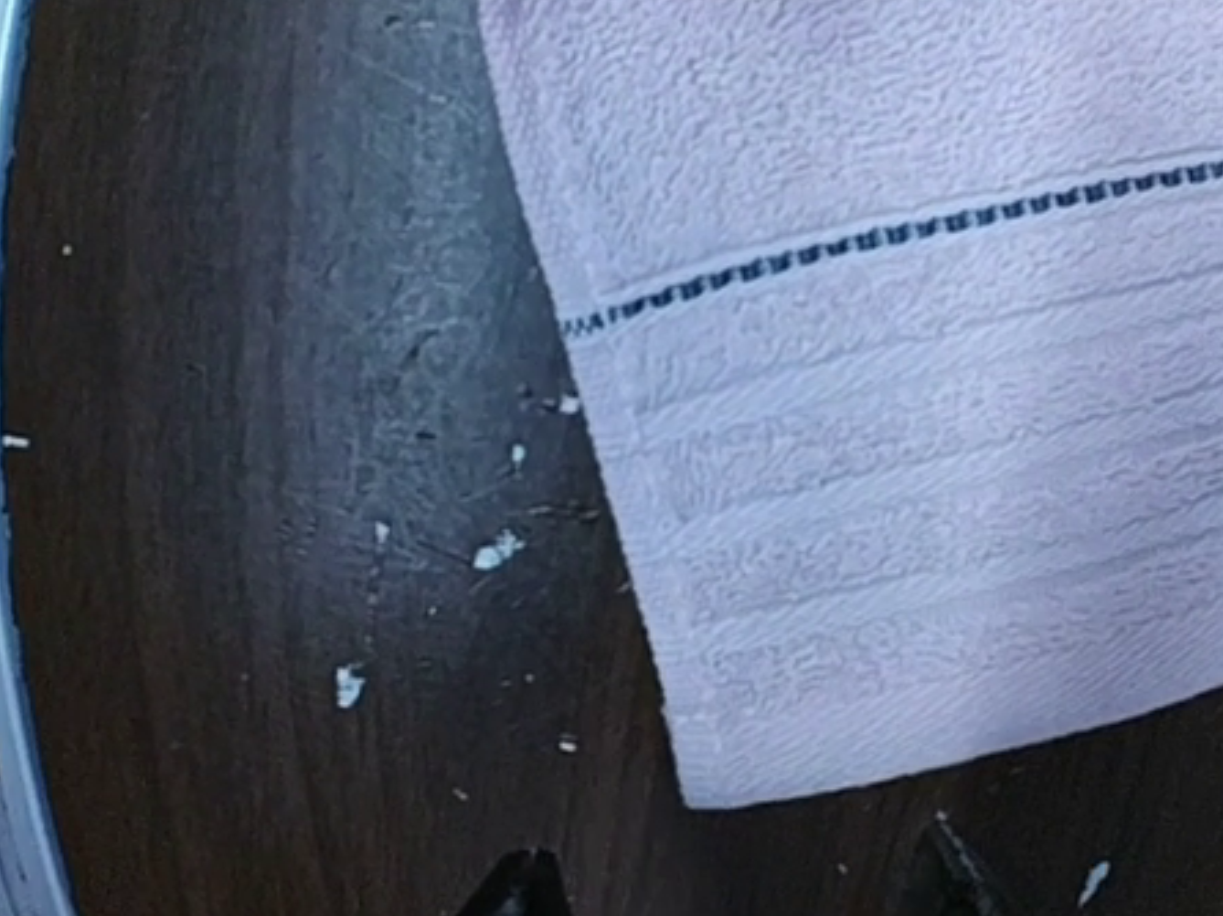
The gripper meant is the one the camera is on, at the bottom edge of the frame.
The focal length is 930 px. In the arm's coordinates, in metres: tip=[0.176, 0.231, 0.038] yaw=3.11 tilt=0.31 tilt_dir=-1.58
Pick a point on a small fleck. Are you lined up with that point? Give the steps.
Small fleck: pixel (346, 678)
Spot straight below the gripper: (739, 769)
Offset right in the image ~ -0.056 m
Offset up in the image ~ 0.012 m
Image right, in the arm's axes = (cos(yaw), sin(yaw)) = (cos(3.11), sin(3.11)) = (-1.000, 0.032)
Image up, in the arm's axes = (-sin(yaw), cos(yaw)) = (-0.032, -1.000)
Move = offset right * image right + offset up * image up = -0.056 * (-1.000, 0.032) + 0.012 * (-0.032, -1.000) = (0.056, -0.014) m
New position = tip + move = (0.176, 0.231) + (0.056, -0.014) = (0.232, 0.217) m
Length of the move = sqrt(0.056**2 + (-0.014)**2) = 0.058 m
Lined up (within 0.02 m)? 0.058 >= 0.02, so no
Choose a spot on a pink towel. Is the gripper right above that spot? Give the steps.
Pink towel: pixel (1048, 149)
Spot straight below the gripper: (739, 769)
Offset right in the image ~ 0.040 m
Offset up in the image ~ 0.082 m
Image right, in the arm's axes = (cos(yaw), sin(yaw)) = (cos(3.11), sin(3.11)) = (-1.000, 0.032)
Image up, in the arm's axes = (-sin(yaw), cos(yaw)) = (-0.032, -1.000)
Move = offset right * image right + offset up * image up = 0.040 * (-1.000, 0.032) + 0.082 * (-0.032, -1.000) = (-0.043, -0.081) m
New position = tip + move = (0.176, 0.231) + (-0.043, -0.081) = (0.133, 0.150) m
Length of the move = sqrt((-0.043)**2 + (-0.081)**2) = 0.092 m
Lined up (within 0.02 m)? 0.092 >= 0.02, so no
